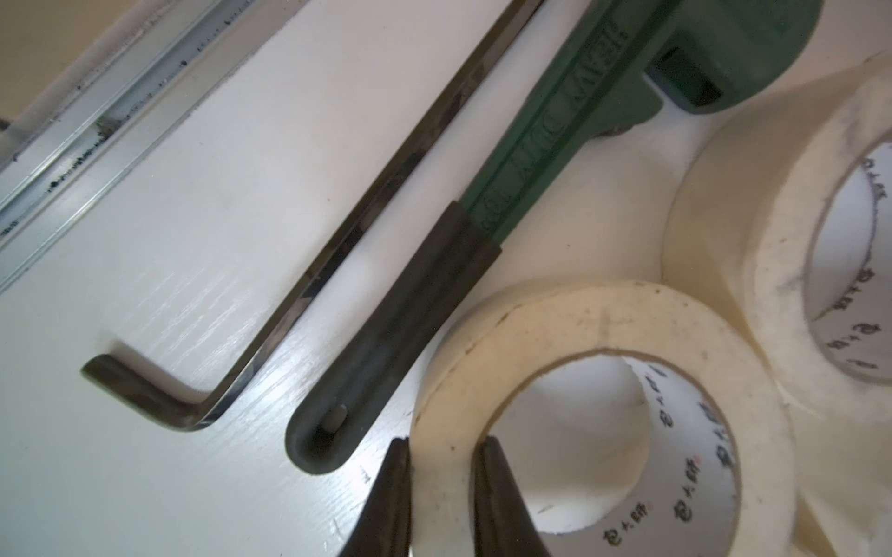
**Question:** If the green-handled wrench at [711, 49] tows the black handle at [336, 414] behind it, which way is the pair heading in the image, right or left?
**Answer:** Right.

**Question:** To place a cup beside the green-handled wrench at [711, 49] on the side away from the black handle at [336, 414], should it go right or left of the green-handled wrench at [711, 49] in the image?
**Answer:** Right.

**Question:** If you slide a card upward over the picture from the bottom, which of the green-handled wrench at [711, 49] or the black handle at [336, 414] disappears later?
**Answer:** The green-handled wrench.

